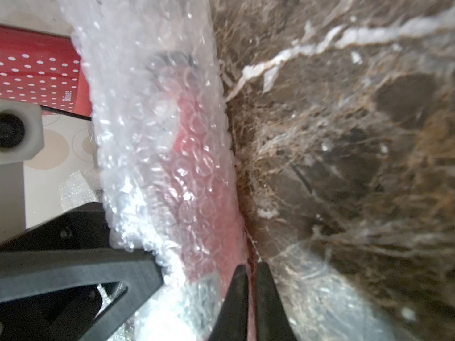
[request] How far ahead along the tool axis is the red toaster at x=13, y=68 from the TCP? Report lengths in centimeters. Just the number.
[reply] 22.0
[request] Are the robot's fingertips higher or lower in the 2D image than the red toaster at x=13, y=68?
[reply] lower
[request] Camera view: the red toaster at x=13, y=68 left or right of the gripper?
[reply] left
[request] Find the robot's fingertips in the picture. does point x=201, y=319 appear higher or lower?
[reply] lower
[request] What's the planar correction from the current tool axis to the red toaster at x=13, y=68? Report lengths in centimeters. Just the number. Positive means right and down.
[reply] (-30.8, -6.3)
